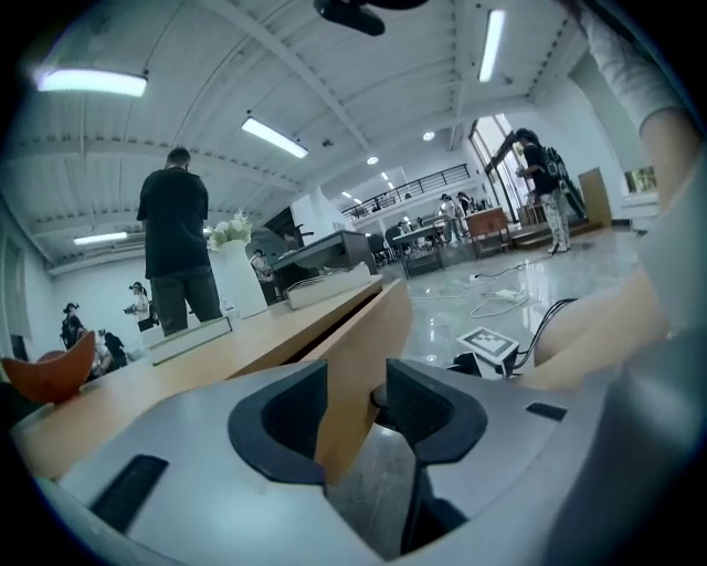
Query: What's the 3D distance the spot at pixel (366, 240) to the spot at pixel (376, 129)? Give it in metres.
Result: 2.705 m.
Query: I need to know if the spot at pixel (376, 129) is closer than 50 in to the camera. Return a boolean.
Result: False
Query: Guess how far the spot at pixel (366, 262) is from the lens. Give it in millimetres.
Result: 1305 mm.
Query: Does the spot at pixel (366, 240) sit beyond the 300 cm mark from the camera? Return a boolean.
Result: False
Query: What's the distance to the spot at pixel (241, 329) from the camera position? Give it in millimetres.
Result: 216 mm.
